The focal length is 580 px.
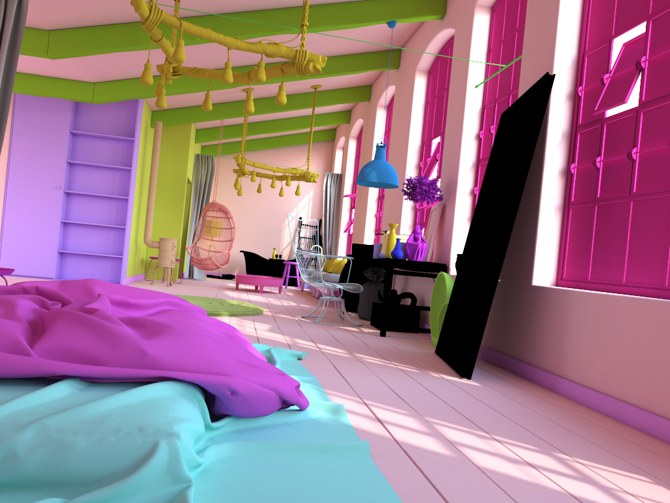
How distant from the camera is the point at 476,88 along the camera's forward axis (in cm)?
619

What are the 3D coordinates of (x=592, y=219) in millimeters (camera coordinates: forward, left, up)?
(4102, -1820, 272)

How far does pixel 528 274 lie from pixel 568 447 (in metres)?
2.02

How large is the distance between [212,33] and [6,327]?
10.7 ft

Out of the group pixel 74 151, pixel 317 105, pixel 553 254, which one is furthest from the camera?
pixel 317 105

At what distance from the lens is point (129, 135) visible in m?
9.42

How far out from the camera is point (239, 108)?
10674 millimetres

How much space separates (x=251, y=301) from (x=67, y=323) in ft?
21.3

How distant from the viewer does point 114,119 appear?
9.37 meters

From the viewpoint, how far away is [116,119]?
9381 millimetres

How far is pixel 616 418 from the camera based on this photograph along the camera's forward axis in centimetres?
328

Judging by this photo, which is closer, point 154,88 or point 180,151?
point 154,88

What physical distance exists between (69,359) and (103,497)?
0.65 meters

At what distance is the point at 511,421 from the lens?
3.03 m

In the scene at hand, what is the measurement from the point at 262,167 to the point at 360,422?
312 inches

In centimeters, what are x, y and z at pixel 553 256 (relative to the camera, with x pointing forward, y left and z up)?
(444, -167, 1)

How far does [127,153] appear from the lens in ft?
30.9

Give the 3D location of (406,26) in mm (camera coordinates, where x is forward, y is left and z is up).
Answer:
(8089, -999, 3227)

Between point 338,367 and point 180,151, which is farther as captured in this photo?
point 180,151

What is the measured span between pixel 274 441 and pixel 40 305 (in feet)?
4.67

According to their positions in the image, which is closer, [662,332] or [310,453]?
[310,453]

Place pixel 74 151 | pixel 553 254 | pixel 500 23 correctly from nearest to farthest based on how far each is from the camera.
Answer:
pixel 553 254 < pixel 500 23 < pixel 74 151

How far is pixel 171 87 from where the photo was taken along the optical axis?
851cm
